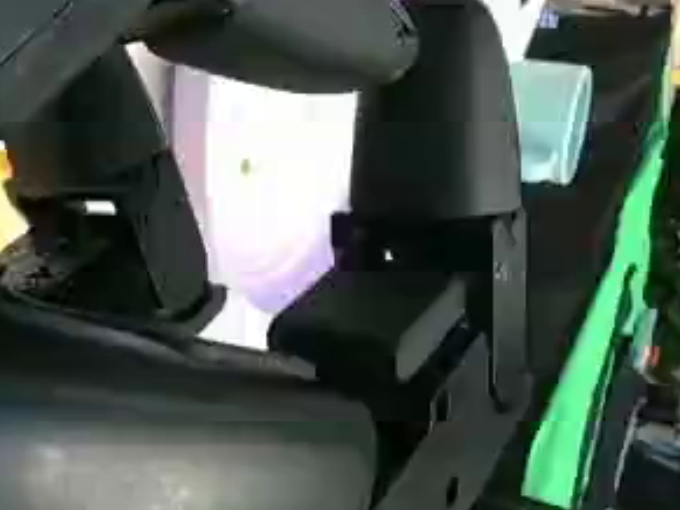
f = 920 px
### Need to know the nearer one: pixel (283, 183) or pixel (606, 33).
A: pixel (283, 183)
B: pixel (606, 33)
A: pixel (283, 183)

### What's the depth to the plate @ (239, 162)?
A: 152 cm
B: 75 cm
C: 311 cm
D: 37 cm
D: 37 cm

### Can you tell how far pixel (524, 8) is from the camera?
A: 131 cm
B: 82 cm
B: 82 cm

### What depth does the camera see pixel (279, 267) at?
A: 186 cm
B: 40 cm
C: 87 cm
B: 40 cm

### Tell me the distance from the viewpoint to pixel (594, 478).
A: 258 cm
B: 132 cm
B: 132 cm

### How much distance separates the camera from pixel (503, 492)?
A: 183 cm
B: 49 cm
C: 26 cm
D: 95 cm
D: 95 cm

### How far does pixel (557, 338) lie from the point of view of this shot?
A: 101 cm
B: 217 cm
A: 101 cm

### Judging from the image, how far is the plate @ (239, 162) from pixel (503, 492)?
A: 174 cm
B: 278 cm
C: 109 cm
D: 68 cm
D: 68 cm

